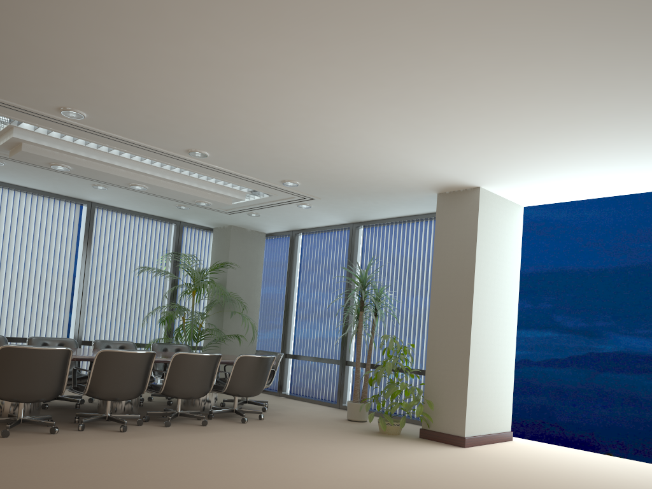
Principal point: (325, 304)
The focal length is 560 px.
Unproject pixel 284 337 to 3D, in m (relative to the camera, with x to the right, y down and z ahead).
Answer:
(-0.76, 0.60, 10.22)

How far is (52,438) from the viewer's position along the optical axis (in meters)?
5.27

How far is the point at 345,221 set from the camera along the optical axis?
30.2 feet

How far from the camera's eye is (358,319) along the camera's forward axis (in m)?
8.05

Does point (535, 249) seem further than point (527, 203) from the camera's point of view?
Yes

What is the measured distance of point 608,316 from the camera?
29.6m

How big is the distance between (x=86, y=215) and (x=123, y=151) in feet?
10.8

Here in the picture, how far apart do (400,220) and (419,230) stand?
337 millimetres

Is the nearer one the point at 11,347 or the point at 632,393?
the point at 11,347

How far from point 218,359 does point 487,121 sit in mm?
3919

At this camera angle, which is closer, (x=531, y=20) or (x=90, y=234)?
(x=531, y=20)

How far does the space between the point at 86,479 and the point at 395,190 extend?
189 inches

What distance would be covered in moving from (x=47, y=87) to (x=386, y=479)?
433 centimetres

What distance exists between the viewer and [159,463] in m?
4.62

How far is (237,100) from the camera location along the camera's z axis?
15.3 feet

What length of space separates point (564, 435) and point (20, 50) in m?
31.1

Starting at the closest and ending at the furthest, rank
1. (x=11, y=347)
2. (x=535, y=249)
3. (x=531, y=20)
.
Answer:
1. (x=531, y=20)
2. (x=11, y=347)
3. (x=535, y=249)

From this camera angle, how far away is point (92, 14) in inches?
138

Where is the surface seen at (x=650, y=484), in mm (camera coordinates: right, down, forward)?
(3048, 1691, 5276)

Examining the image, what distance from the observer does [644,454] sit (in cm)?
2833

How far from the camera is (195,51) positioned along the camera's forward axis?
387cm

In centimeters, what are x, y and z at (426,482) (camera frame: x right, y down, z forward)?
(84, 149, 467)

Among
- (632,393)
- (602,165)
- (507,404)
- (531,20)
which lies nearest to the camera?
(531,20)
